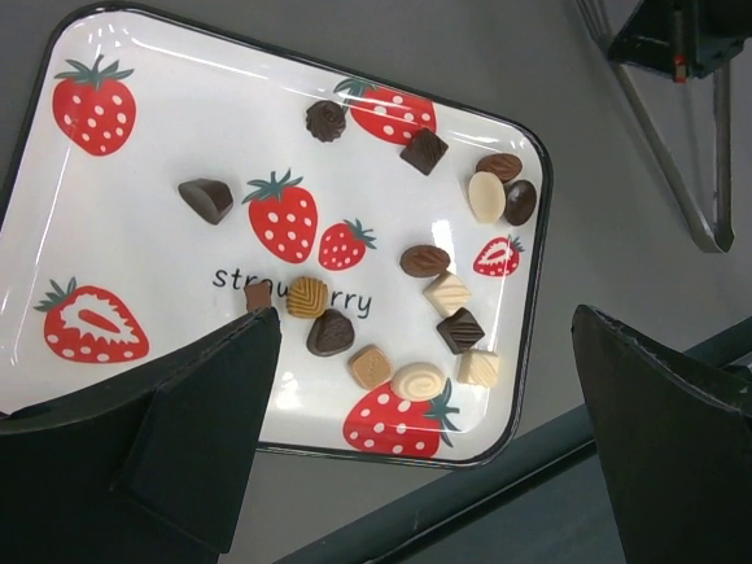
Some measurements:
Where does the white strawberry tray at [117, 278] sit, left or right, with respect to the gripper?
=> Hmm, left.
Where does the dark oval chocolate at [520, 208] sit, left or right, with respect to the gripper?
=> Hmm, right.
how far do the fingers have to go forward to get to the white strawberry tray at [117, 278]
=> Approximately 10.8 centimetres.
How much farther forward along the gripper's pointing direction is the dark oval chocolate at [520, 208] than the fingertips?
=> 19.7 centimetres more.
